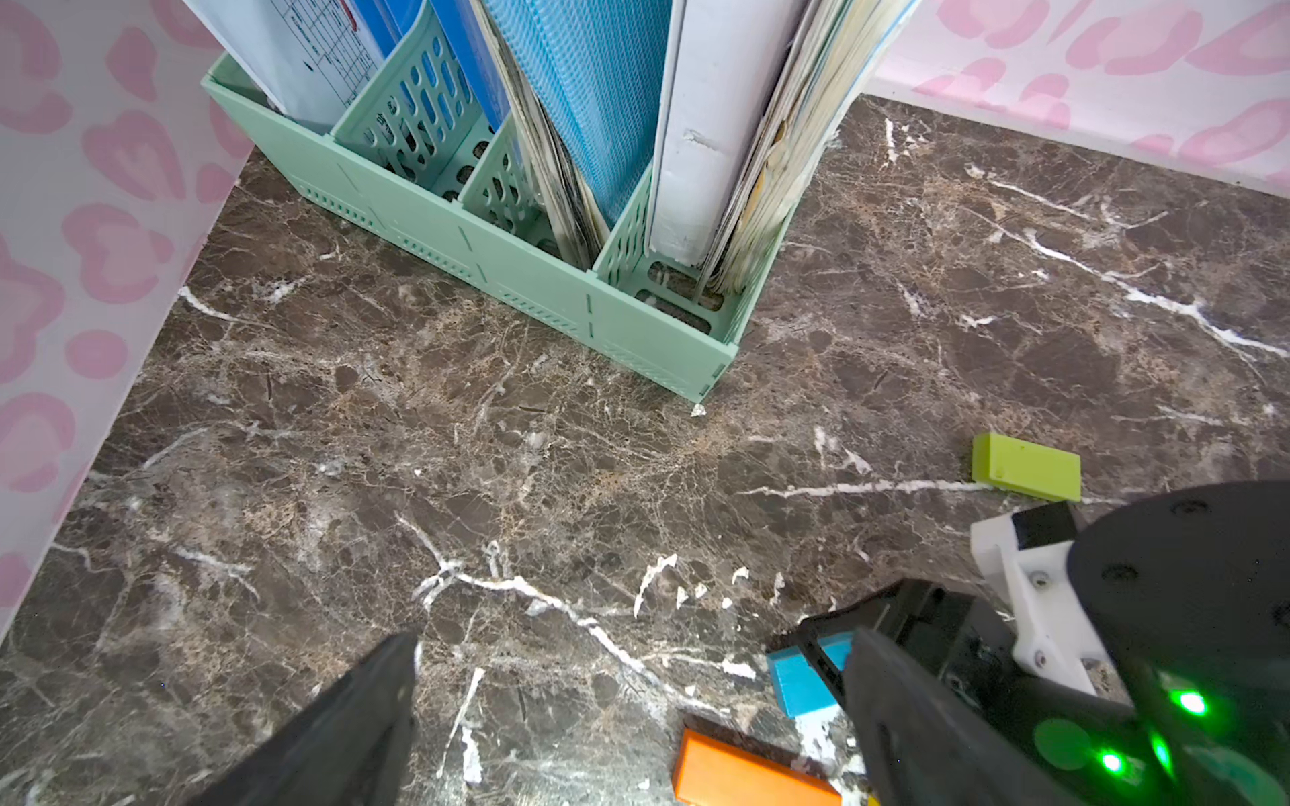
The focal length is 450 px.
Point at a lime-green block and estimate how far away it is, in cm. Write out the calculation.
Position in the image: (1018, 465)
Edge pixels: (1021, 492), (1034, 443)
Span in pixels = √((1034 - 1021)² + (492 - 443)²) = 51 px
Actual span ≈ 3.2 cm
Depth = focal length · actual span / span in pixels = 450 · 3.2 / 51 = 28.2 cm
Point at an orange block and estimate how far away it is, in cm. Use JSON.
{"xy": [723, 776], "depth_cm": 25.0}
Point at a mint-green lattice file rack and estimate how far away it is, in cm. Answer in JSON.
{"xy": [477, 205], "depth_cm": 25.5}
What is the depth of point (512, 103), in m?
0.212
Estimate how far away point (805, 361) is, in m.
0.322
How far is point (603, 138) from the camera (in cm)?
21.6
